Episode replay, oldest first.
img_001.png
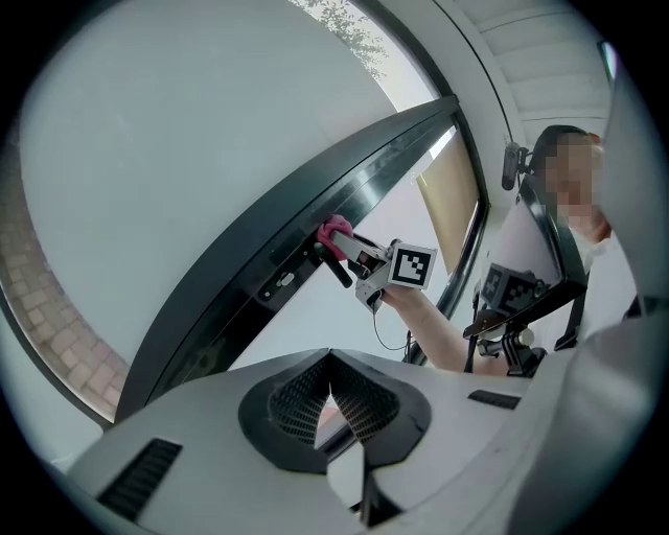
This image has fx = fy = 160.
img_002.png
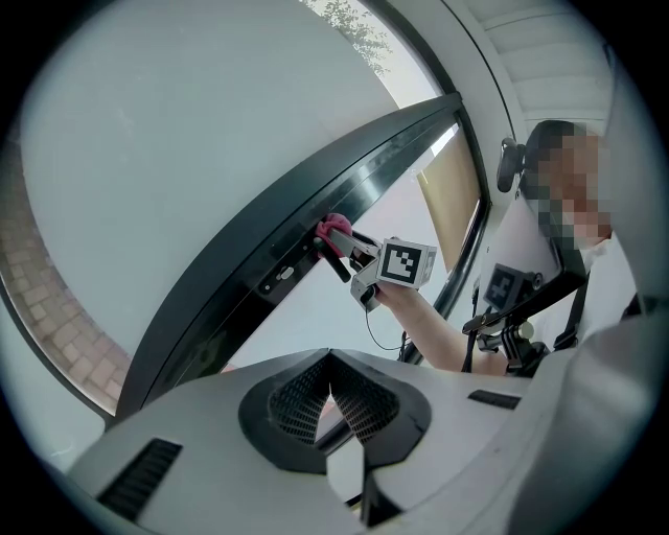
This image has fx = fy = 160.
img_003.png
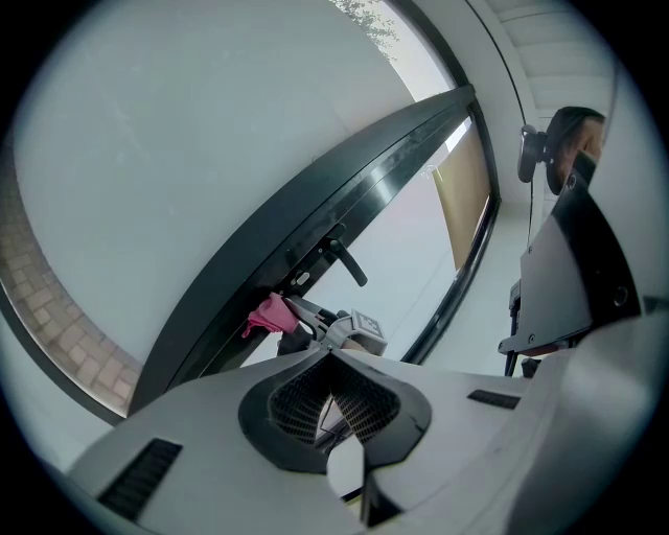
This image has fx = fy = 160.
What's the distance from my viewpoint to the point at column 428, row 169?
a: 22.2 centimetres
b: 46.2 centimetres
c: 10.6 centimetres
b: 46.2 centimetres
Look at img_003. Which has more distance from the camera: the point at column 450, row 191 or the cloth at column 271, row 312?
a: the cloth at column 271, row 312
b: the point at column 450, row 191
b: the point at column 450, row 191
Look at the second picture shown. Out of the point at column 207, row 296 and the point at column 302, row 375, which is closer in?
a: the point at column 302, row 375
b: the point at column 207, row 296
a: the point at column 302, row 375
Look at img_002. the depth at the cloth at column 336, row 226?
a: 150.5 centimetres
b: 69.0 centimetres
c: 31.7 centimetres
c: 31.7 centimetres
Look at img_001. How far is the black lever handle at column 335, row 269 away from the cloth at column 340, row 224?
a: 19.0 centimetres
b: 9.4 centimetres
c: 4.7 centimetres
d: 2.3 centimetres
b: 9.4 centimetres
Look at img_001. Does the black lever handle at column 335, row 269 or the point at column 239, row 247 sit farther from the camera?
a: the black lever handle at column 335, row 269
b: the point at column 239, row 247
a: the black lever handle at column 335, row 269
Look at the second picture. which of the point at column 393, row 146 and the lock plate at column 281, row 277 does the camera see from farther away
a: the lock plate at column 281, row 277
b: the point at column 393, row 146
b: the point at column 393, row 146
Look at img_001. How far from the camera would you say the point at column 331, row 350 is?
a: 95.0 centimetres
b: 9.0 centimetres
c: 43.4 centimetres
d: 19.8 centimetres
b: 9.0 centimetres
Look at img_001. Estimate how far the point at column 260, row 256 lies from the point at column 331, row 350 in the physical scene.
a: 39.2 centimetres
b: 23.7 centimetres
b: 23.7 centimetres
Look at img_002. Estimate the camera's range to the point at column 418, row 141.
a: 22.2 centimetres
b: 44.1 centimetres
b: 44.1 centimetres
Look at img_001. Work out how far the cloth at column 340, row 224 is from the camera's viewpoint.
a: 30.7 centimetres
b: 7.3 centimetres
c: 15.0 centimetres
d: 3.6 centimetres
a: 30.7 centimetres
